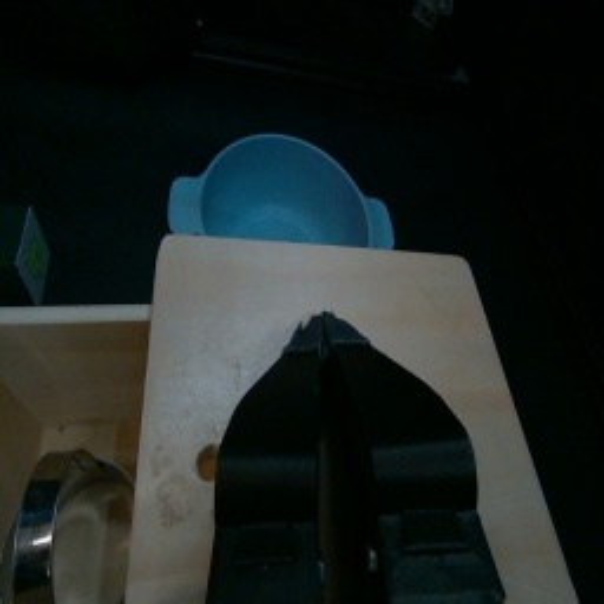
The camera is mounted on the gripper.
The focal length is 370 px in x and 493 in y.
The scene depth at the spot at (470, 510) is 0.071m.
The photo places the spot at (399, 532) at a depth of 0.069m.
The distance from the camera to the spot at (234, 499) comes out to 0.070m.
The camera sees the spot at (293, 442) at a depth of 0.075m.
The spot at (234, 499) lies at a distance from the spot at (428, 553) of about 0.036m.
